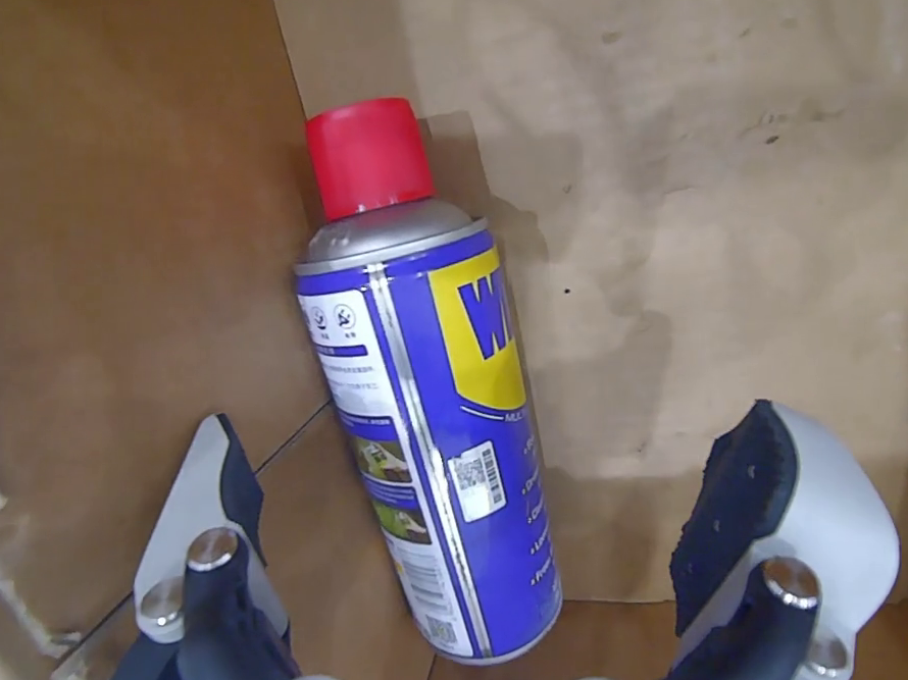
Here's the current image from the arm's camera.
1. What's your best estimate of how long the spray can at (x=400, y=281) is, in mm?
191
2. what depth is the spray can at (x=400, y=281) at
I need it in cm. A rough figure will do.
13
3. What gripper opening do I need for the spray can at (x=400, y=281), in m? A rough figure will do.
0.06
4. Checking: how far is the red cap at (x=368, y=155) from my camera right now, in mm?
130
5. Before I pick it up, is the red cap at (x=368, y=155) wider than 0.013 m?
Yep
